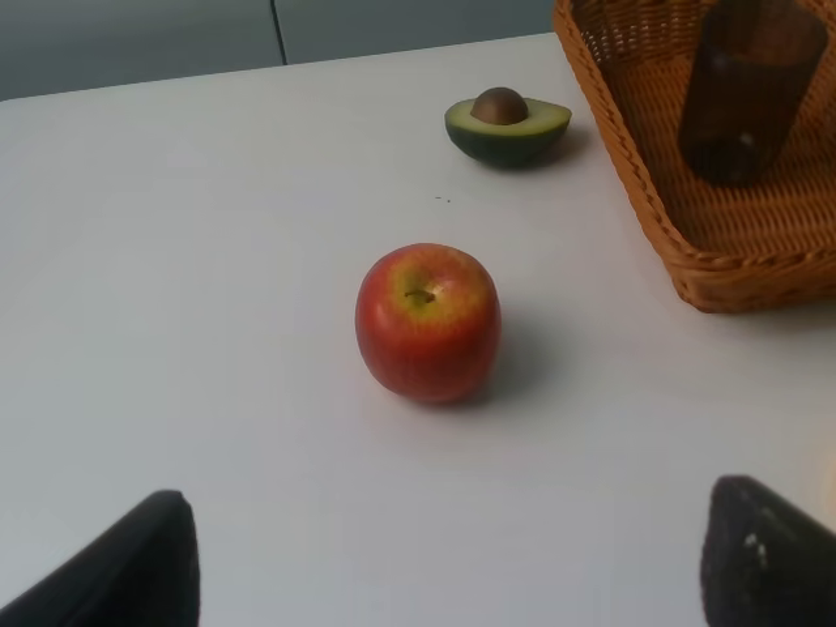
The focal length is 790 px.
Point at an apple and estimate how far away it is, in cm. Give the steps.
Location: (429, 321)
Edge pixels: (428, 243), (428, 402)
Size in pixels = 402 - 243 = 159 px
Actual size ≈ 8.4 cm
Depth = focal length * actual size / size in pixels = 790 * 8.4 / 159 = 41.7 cm
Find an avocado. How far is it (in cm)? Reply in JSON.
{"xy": [508, 127], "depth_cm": 52.7}
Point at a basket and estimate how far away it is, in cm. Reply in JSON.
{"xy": [653, 195], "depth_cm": 43.7}
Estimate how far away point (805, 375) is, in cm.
44.0
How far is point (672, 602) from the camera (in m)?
0.36
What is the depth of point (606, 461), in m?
0.41
